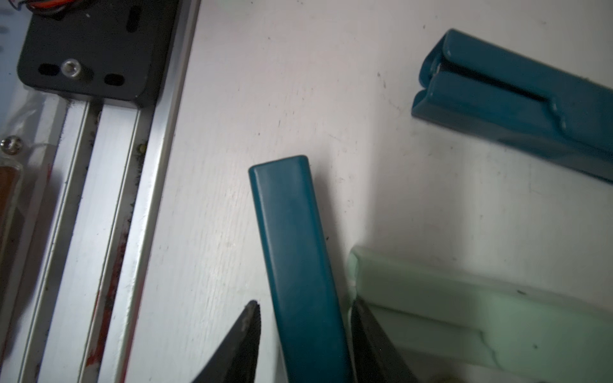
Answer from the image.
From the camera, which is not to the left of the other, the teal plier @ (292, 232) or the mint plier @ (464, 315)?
The mint plier
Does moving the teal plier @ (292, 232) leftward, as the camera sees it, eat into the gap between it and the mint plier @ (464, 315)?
No
